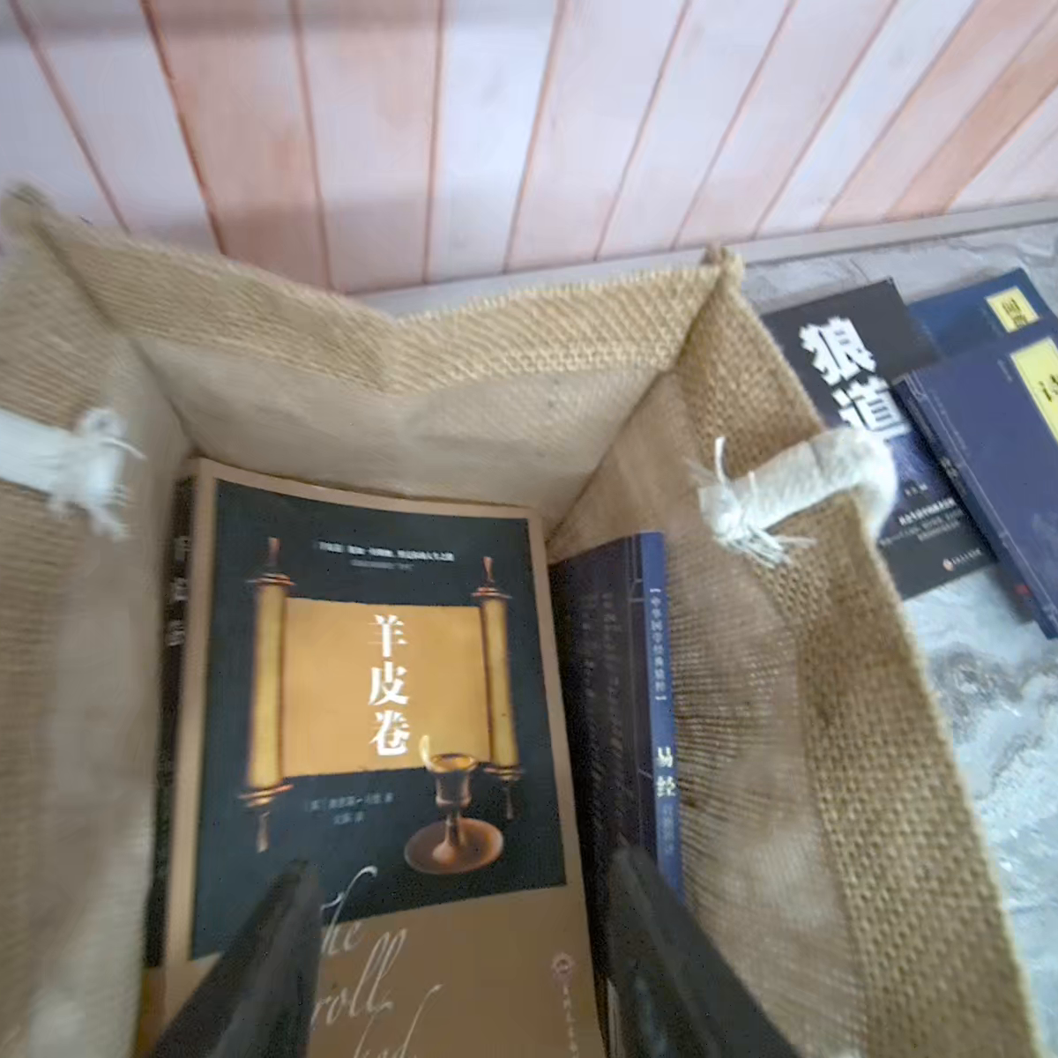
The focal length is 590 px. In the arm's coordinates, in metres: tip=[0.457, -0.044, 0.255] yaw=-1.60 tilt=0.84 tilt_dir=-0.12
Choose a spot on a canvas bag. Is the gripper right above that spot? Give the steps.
Canvas bag: at (560, 398)
Where the gripper would land: (429, 828)
Offset right in the picture: about 0.034 m
Offset up in the picture: about 0.117 m
Picture right, in the arm's axes = (cos(yaw), sin(yaw)) = (cos(-1.60), sin(-1.60)) = (-0.029, -1.000)
Picture up, in the arm's axes = (-sin(yaw), cos(yaw)) = (1.000, -0.029)
Move = offset right * picture right + offset up * picture up = 0.034 * (-0.029, -1.000) + 0.117 * (1.000, -0.029) = (0.116, -0.037) m
Target = tip + move = (0.457, -0.044) + (0.116, -0.037) = (0.573, -0.081) m
Distance to move = sqrt(0.116^2 + (-0.037)^2) = 0.122 m
Lined up (within 0.02 m)? 0.122 >= 0.02, so no
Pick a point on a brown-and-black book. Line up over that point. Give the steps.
Brown-and-black book: at (366, 747)
Where the gripper would land: (429, 828)
Offset right in the picture: about -0.023 m
Offset up in the picture: about 0.024 m
Picture right, in the arm's axes = (cos(yaw), sin(yaw)) = (cos(-1.60), sin(-1.60)) = (-0.029, -1.000)
Picture up, in the arm's axes = (-sin(yaw), cos(yaw)) = (1.000, -0.029)
Move = offset right * picture right + offset up * picture up = -0.023 * (-0.029, -1.000) + 0.024 * (1.000, -0.029) = (0.025, 0.022) m
Target = tip + move = (0.457, -0.044) + (0.025, 0.022) = (0.482, -0.022) m
Distance to move = sqrt(0.025^2 + 0.022^2) = 0.033 m
Lined up before moving (within 0.02 m)? 0.033 >= 0.02, so no
